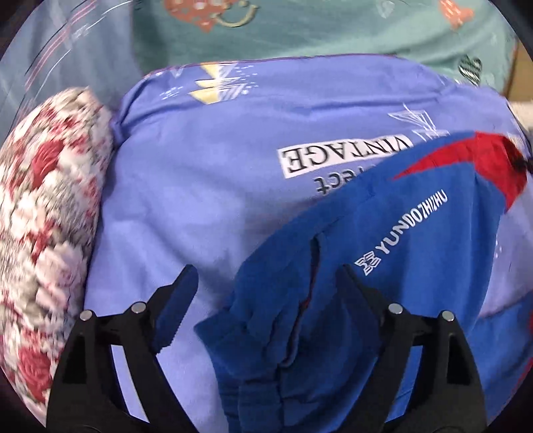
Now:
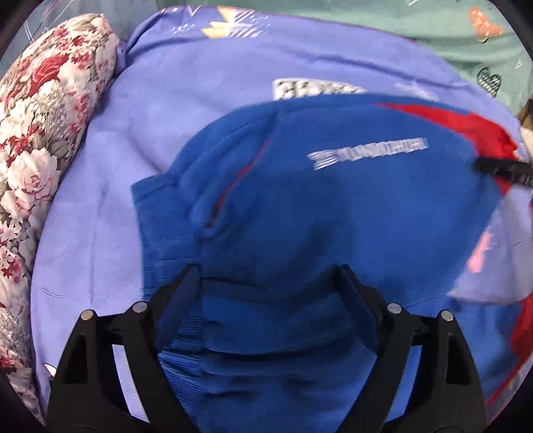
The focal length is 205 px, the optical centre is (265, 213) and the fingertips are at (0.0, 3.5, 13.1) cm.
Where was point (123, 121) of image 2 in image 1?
[139, 206]
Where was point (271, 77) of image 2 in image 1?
[274, 145]
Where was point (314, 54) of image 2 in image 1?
[307, 106]
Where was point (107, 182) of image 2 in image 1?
[142, 272]
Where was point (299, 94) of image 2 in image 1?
[305, 162]
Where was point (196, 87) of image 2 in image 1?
[202, 164]
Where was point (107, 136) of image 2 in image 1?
[129, 226]
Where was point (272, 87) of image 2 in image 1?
[278, 156]
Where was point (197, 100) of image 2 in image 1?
[206, 180]
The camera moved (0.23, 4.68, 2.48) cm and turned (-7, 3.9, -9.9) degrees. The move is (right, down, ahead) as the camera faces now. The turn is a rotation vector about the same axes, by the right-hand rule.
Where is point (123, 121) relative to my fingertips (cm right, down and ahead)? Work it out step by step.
Match in image 1: (139, 206)
Lens distortion: too large to triangulate
Depth: about 18.5 cm
Right of the camera: about -17.2 cm
Down from the camera: about -11.0 cm
From the fingertips = (right, down, depth) - fingertips = (-17.2, -11.0, 18.5) - (0.0, 3.5, 13.1) = (-17.2, -14.5, 5.4) cm
Would the fingertips close on that exact spot? no
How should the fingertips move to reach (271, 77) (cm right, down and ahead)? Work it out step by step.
Match in image 1: (274, 145)
Lens distortion: too large to triangulate
Depth: about 19.1 cm
Right of the camera: about 0.7 cm
Down from the camera: about -15.0 cm
From the fingertips = (right, down, depth) - fingertips = (0.7, -15.0, 19.1) - (0.0, 3.5, 13.1) = (0.7, -18.5, 6.0) cm
Would the fingertips close on that exact spot? no
